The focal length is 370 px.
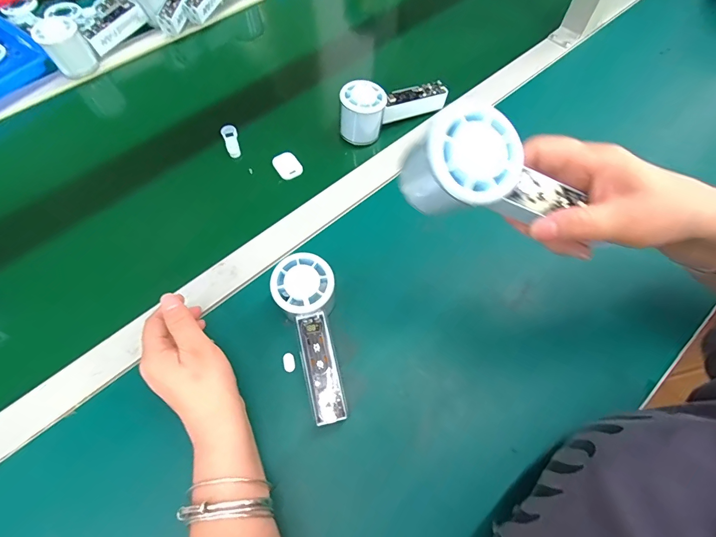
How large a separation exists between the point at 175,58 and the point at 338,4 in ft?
3.506

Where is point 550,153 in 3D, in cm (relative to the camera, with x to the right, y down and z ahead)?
(12.6, -7.5, 24.3)

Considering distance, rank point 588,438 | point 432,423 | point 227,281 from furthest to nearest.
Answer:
point 227,281
point 432,423
point 588,438

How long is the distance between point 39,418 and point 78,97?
49.2 cm

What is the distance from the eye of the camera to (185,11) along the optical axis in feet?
1.927

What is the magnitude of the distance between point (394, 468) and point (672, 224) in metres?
0.285

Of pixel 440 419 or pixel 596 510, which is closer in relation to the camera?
pixel 596 510

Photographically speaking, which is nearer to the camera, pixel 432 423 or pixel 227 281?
pixel 432 423

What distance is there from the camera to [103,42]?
560 millimetres

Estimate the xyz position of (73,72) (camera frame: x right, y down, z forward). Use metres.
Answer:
(-0.423, -0.291, 0.552)

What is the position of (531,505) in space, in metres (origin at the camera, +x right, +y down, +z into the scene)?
(0.112, 0.153, 0.241)

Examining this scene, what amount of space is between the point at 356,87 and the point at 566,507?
455 mm

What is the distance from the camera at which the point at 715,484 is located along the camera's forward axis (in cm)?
19.8

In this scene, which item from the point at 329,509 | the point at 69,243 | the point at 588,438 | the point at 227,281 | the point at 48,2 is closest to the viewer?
the point at 588,438

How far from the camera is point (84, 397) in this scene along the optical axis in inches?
13.88

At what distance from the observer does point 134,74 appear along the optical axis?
2.002ft

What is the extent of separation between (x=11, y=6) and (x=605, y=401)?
102.7 cm

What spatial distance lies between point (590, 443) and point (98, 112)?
0.780 metres

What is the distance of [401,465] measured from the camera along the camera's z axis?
339 millimetres

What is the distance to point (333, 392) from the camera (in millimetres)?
321

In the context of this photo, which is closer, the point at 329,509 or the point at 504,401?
the point at 329,509

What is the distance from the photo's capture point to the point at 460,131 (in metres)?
0.208

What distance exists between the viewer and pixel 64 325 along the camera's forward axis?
1.562 feet
